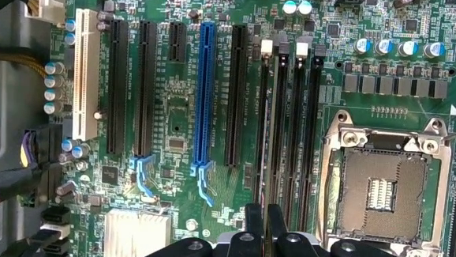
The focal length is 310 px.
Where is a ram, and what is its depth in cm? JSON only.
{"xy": [263, 141], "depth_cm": 20.3}
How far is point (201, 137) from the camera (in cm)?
20.3
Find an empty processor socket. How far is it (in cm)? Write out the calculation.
Pixel: (381, 188)
Endpoints: (377, 239), (386, 151)
Span in pixels = sqrt((386 - 377)^2 + (239 - 151)^2) = 88 px
Physical span: about 5.7 cm
Depth = focal length * physical span / span in pixels = 310 * 5.7 / 88 = 20.1 cm
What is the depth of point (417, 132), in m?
0.191
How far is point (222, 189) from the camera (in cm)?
21.1
